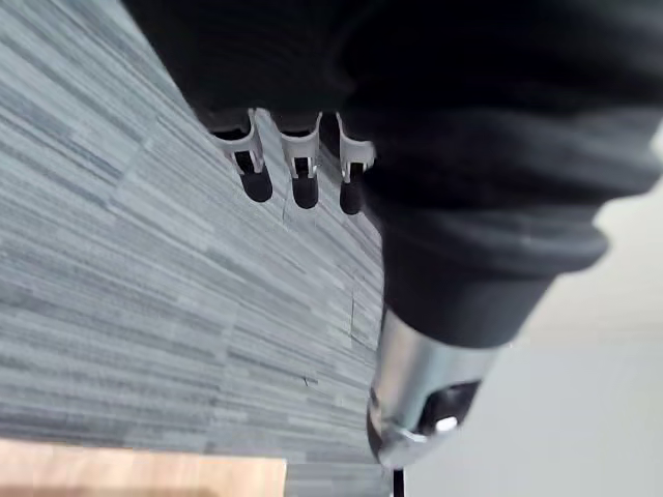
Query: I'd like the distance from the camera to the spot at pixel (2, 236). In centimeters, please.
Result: Estimated at 48.9 centimeters.
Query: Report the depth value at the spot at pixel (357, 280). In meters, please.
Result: Looks like 1.391 meters.
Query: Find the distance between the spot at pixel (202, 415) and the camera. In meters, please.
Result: About 0.683 meters from the camera.
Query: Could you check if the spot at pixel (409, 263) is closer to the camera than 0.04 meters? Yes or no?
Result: No.
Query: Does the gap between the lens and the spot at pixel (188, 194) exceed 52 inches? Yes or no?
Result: No.
